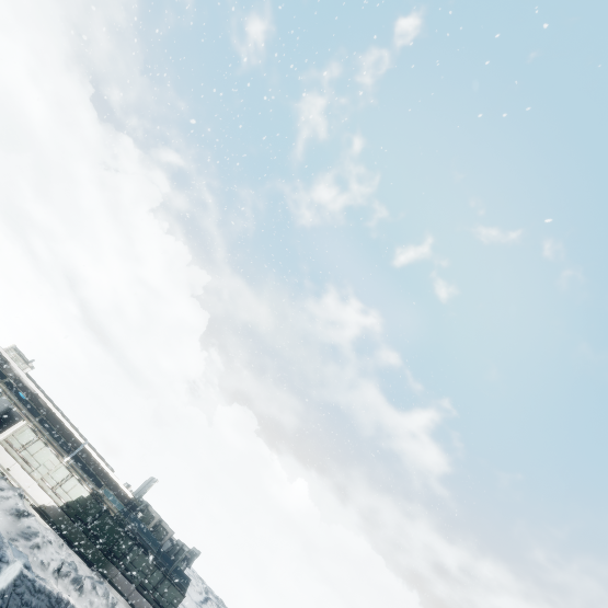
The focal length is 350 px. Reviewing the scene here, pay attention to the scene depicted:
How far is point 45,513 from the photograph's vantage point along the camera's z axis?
24.9m

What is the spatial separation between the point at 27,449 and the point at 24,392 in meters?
4.77

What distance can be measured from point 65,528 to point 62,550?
6.29ft

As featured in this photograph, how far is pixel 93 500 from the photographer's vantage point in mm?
26475

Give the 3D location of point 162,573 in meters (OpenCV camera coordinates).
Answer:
(-10.95, 21.18, 27.25)

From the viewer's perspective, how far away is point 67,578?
21.0 meters

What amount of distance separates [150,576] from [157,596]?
155 cm

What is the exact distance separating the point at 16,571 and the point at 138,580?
17868mm

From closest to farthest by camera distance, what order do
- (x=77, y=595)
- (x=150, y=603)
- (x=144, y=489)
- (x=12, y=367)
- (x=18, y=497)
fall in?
(x=77, y=595) → (x=18, y=497) → (x=150, y=603) → (x=12, y=367) → (x=144, y=489)

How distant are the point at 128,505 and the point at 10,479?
8745 mm

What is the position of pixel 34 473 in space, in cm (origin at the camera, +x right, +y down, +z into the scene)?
(-1889, 1209, 2526)

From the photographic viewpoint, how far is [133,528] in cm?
2690

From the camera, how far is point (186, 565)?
128 feet

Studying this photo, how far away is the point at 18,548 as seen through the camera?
1930cm

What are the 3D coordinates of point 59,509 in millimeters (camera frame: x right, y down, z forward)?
(-17292, 14779, 25337)

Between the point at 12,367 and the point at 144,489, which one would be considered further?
the point at 144,489

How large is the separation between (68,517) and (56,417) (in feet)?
25.3

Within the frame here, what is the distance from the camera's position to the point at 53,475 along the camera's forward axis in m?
25.7

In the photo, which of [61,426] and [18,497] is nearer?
[18,497]

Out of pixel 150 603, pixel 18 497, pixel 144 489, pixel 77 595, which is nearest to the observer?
pixel 77 595

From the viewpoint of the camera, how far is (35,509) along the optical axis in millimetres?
24688

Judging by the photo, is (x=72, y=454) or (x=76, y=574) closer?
(x=76, y=574)

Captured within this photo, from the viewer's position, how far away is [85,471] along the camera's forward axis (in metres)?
32.3
